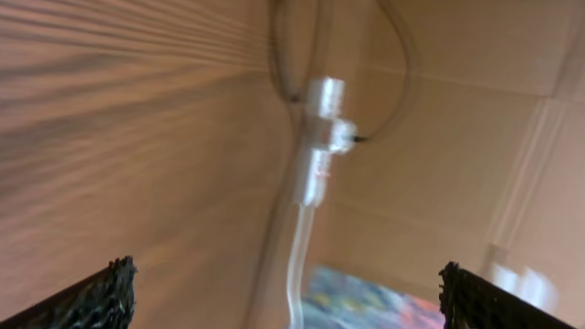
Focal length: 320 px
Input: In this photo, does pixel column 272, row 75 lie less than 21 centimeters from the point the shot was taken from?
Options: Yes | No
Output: No
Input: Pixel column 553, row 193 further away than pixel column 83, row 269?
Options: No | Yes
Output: Yes
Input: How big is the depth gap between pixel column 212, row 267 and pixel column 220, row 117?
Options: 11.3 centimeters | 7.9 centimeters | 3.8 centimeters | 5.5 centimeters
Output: 5.5 centimeters
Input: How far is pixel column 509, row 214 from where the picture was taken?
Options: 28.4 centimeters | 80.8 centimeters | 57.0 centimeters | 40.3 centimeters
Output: 80.8 centimeters
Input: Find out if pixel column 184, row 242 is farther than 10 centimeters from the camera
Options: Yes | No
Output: Yes
